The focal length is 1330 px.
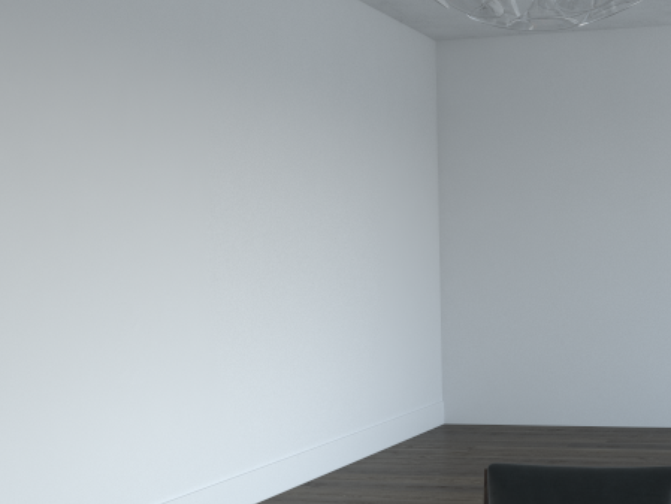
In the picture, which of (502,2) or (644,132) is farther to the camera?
(644,132)

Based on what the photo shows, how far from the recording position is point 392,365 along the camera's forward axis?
9.93 meters

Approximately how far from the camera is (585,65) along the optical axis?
10678 mm

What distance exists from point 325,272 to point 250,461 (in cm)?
159

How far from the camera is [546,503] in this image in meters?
4.17

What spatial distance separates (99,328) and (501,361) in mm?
5396

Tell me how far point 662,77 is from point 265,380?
4551 mm

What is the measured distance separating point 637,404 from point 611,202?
1.64 metres

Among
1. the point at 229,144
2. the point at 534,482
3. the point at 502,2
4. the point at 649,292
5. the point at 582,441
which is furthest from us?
the point at 649,292

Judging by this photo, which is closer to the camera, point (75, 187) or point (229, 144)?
point (75, 187)

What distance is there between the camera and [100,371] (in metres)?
6.16

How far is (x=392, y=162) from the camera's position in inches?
395

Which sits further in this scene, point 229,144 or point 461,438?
point 461,438

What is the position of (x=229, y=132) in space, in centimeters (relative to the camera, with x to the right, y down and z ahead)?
(-58, -66, 744)

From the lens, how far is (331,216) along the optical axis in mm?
8841

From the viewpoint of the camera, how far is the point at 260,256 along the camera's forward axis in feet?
25.6

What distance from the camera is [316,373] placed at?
8542mm

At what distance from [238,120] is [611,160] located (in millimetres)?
4122

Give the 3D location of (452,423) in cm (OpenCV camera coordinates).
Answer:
(98, 144, 1108)

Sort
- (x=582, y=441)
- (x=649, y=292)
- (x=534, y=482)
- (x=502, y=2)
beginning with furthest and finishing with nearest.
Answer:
(x=649, y=292) → (x=582, y=441) → (x=534, y=482) → (x=502, y=2)

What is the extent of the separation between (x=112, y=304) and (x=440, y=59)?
5.55m

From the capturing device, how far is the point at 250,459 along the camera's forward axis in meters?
7.61

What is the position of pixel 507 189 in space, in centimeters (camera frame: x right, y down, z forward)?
(142, -52, 1091)
